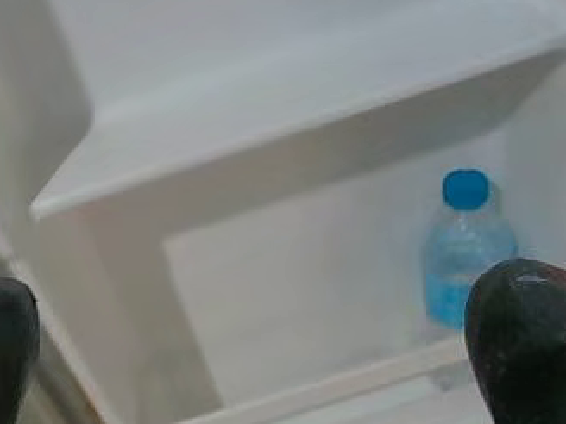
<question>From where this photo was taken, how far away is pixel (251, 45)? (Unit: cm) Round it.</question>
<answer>42</answer>
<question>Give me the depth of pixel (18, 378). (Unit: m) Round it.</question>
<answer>0.09</answer>
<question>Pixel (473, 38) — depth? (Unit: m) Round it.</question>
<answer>0.41</answer>
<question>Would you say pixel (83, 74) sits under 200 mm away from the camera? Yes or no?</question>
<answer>No.</answer>
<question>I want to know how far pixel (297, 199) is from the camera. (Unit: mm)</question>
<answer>501</answer>
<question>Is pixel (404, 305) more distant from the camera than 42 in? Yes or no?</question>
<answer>No.</answer>
